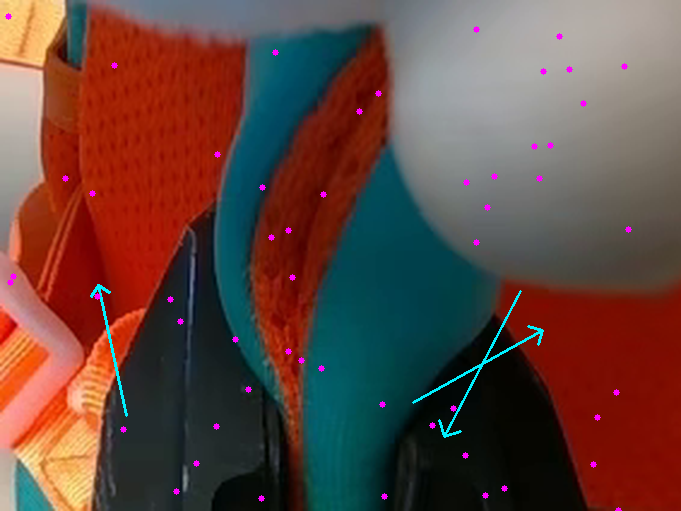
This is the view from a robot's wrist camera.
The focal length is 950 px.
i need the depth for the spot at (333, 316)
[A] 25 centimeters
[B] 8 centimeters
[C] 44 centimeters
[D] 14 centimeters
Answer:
[B]
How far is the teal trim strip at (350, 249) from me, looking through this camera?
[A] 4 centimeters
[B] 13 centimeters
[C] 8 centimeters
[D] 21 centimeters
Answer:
[C]
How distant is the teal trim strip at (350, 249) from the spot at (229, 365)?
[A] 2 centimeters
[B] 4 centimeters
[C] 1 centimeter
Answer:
[A]
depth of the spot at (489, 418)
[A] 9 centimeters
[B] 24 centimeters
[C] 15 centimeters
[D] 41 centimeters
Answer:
[A]
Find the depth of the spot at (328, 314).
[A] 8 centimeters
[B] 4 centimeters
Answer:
[A]
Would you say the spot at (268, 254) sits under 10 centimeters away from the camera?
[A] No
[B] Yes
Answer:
[B]
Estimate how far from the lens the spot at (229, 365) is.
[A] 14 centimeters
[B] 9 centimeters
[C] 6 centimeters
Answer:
[B]
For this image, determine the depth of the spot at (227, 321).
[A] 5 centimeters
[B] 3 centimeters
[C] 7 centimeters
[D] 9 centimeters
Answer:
[D]
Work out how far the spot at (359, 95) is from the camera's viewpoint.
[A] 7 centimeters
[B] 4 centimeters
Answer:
[A]
